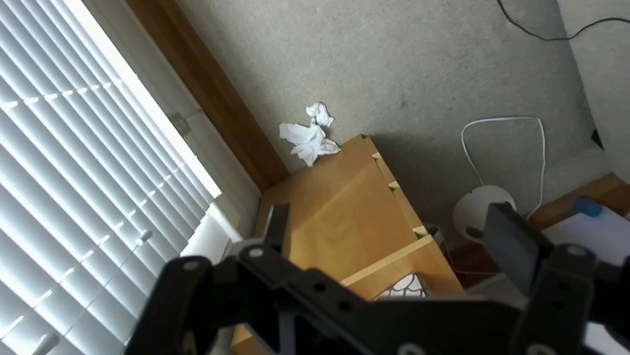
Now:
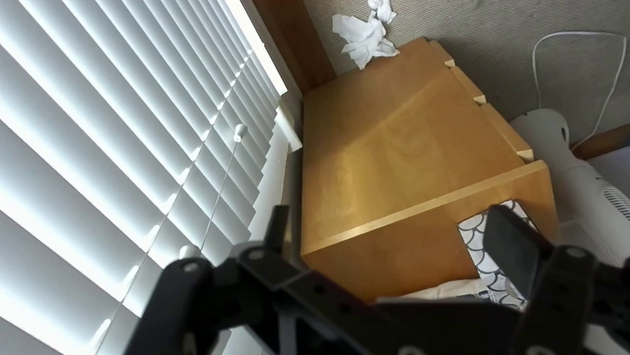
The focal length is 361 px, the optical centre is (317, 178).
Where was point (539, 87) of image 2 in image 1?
[476, 167]
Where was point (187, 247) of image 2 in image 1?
[49, 333]
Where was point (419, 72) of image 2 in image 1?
[352, 165]
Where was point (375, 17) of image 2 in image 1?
[315, 122]
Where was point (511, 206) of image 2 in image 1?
[410, 280]
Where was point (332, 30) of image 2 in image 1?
[280, 136]
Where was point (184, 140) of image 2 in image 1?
[75, 244]
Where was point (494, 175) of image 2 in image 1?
[394, 251]
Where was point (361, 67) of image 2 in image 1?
[309, 164]
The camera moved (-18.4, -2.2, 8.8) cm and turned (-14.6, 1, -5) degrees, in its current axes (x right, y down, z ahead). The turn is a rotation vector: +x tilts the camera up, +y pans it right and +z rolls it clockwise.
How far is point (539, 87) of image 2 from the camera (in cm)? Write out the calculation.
Match in image 1: (476, 167)
Lens distortion: small
With the camera's turn undone = (476, 167) rotated by (14.6, -1, 5) degrees = (479, 87)
Shift in x = 479 − 539 = -60 px
Pixels from centre = 479 − 317 = 162 px
Depth = (focal length × move right − pixels from centre × move ahead) / shift = (361 × (-18.4) − 162 × 8.8) / (-60) = (-6642.4 − 1425.6) / (-60) = -8068 / (-60) = 134.5 cm
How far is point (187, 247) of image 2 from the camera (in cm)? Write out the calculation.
Match in image 1: (49, 333)
Lens distortion: small
With the camera's turn undone = (49, 333) rotated by (14.6, -1, 5) degrees = (49, 212)
Shift in x = 49 − 187 = -138 px
Pixels from centre = 49 − 317 = -268 px
Depth = (focal length × move right − pixels from centre × move ahead) / shift = (361 × (-18.4) − (-268) × 8.8) / (-138) = (-6642.4 − (-2358.4)) / (-138) = -4284 / (-138) = 31.0 cm
